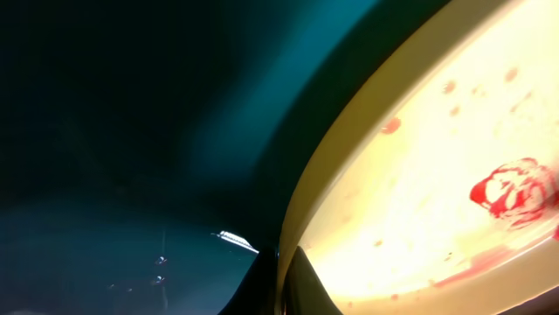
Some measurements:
### distance from camera to point 141,176? Answer in inches. Format: JSON
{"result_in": 2.8}

### From where this photo was taken, how far away is point 155,262? Answer in inches. Format: JSON
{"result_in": 3.6}

### Can you measure point 358,211 to the plate located at 437,176? Answer in inches. Format: JSON
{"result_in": 1.1}

### If you stretched a string from point 458,280 straight to point 155,262, how long would it be? Answer in inches. Format: JSON
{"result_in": 5.8}

### in the picture how much farther away point 413,293 is than point 358,211
Answer in inches. Format: JSON
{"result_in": 1.9}

